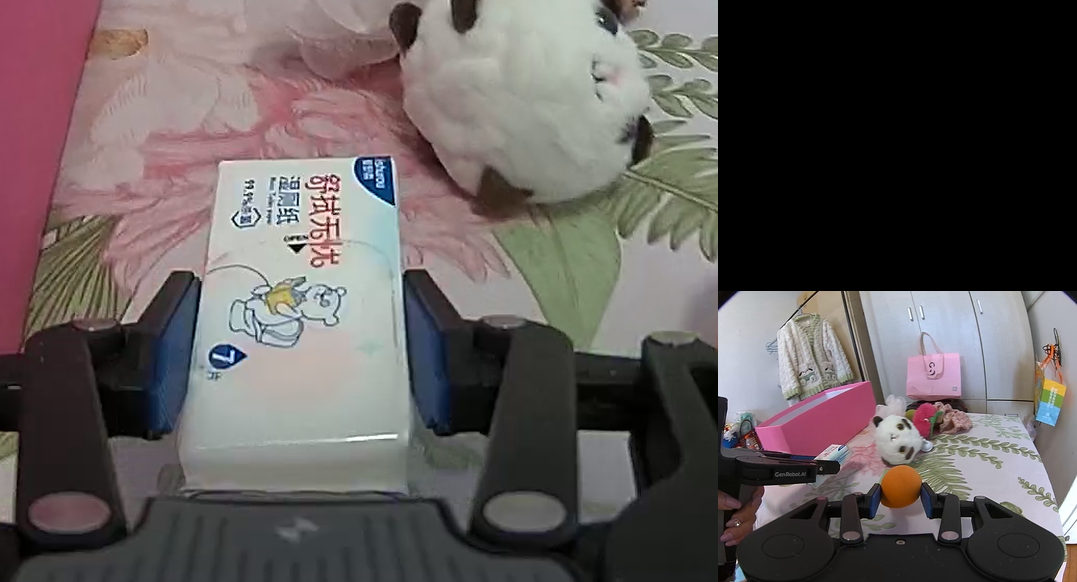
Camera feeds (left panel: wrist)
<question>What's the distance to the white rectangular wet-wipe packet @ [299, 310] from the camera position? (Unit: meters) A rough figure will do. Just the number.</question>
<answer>0.14</answer>
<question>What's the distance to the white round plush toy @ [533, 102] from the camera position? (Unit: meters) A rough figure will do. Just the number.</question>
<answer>0.21</answer>
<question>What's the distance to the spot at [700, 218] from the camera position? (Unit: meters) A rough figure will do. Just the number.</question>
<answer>0.25</answer>
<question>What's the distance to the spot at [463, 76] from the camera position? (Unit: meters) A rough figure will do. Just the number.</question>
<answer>0.22</answer>
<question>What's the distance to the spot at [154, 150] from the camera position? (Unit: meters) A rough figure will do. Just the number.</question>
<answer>0.26</answer>
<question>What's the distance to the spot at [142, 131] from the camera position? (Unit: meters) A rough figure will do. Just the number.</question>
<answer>0.27</answer>
